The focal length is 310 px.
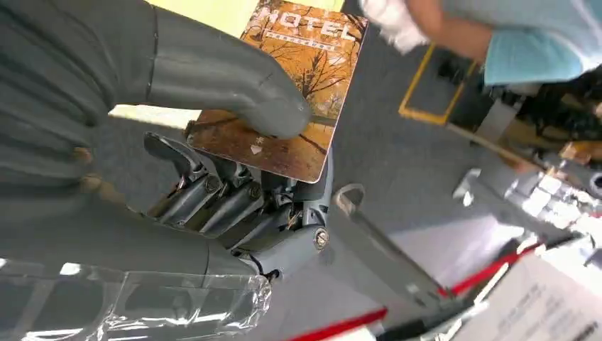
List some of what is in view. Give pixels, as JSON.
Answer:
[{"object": "card", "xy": [307, 79]}]

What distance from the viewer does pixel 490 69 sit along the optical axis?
2.062 feet

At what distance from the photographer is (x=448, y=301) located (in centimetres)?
97.8

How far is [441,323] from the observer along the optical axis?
2.935 ft
